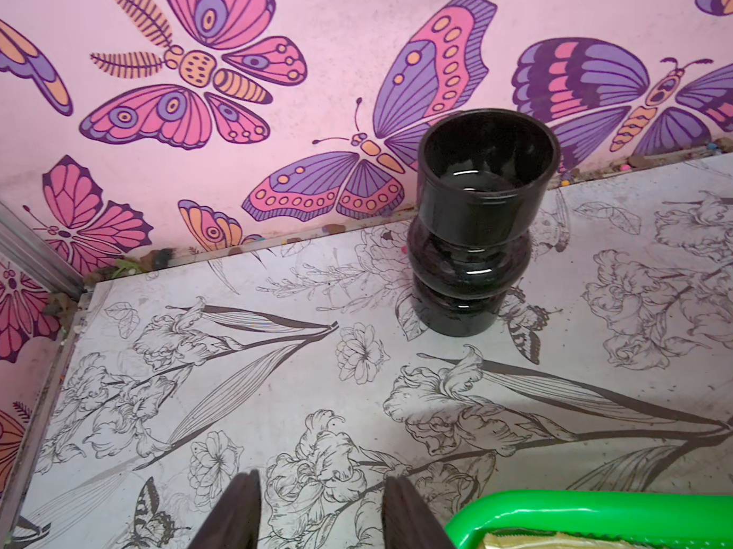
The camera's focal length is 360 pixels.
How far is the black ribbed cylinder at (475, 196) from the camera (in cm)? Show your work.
Actual size: about 18.9 cm
Edge pixels: (435, 330), (502, 109)
Size in pixels = sqrt((502 - 435)^2 + (330 - 109)^2) = 231 px
Depth = focal length * actual size / size in pixels = 360 * 18.9 / 231 = 29.5 cm
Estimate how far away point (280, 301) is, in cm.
43.2
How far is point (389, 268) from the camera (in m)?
0.428
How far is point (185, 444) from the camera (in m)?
0.358
